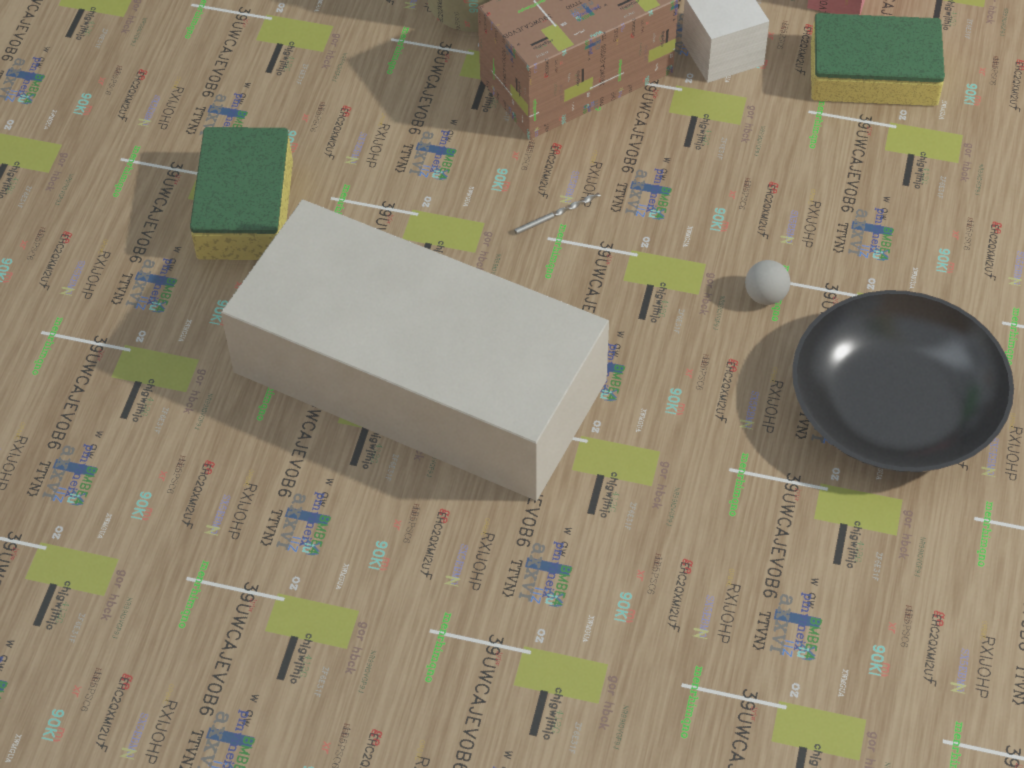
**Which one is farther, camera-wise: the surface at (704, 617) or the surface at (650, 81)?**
the surface at (650, 81)

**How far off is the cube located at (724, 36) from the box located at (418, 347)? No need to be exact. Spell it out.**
thirty-five centimetres

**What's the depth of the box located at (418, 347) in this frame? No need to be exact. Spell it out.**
one hundred thirty-one centimetres

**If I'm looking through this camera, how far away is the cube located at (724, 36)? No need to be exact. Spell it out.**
one hundred forty-nine centimetres

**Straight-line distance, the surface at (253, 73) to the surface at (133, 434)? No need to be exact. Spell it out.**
thirty-two centimetres

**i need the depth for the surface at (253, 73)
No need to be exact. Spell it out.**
one hundred fifty-three centimetres

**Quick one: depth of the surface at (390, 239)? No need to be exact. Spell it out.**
one hundred thirty-five centimetres

